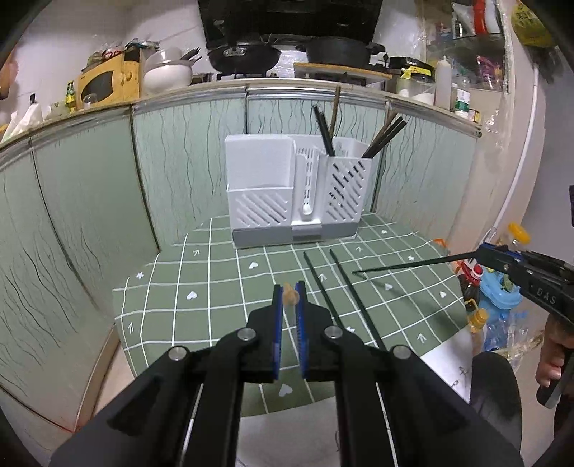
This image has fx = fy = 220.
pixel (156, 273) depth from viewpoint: 30.8 cm.
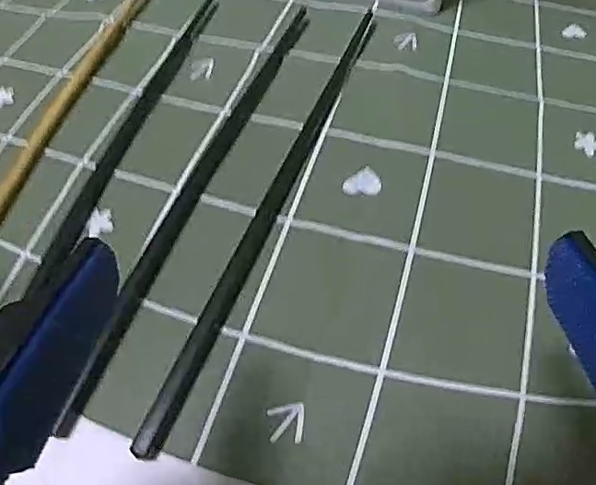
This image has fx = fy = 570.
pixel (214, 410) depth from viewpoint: 18.3 cm.
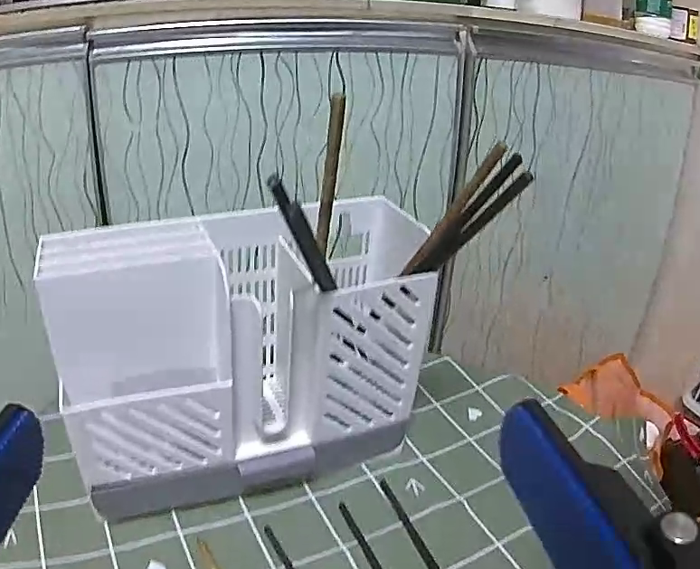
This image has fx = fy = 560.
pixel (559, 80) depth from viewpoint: 66.7 cm.
